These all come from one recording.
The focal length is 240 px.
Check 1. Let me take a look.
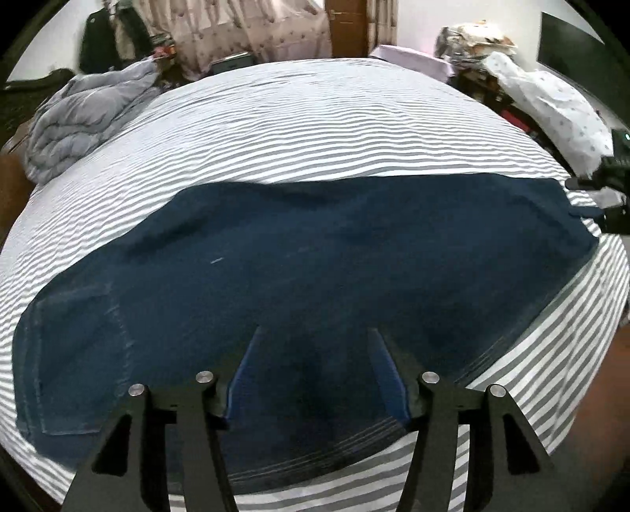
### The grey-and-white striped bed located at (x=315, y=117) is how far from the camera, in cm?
38.7

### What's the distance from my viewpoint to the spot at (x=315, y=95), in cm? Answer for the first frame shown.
48.2

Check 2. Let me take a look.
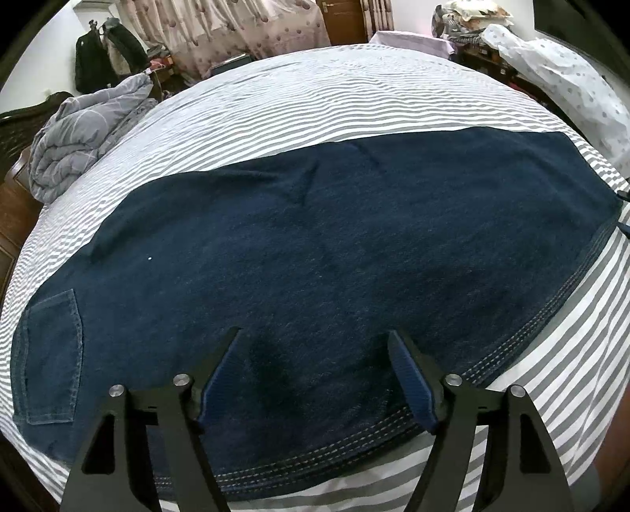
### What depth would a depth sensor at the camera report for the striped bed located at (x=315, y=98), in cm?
32.6

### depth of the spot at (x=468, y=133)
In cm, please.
19.2

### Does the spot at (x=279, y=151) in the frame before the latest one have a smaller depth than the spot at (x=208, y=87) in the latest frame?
Yes.

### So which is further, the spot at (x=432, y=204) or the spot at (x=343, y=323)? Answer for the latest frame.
spot at (x=432, y=204)

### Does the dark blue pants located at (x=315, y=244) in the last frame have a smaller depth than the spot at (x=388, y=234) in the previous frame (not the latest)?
Yes.

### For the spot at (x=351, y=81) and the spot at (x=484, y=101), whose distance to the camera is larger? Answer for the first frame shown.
spot at (x=484, y=101)

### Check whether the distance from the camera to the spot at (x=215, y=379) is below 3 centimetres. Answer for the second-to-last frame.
No.

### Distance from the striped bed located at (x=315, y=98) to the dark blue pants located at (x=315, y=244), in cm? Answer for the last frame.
31.0

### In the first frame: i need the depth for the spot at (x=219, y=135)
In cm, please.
36.7

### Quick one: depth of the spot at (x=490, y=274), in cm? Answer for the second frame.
12.0

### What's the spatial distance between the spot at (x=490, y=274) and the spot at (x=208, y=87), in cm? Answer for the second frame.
98.8

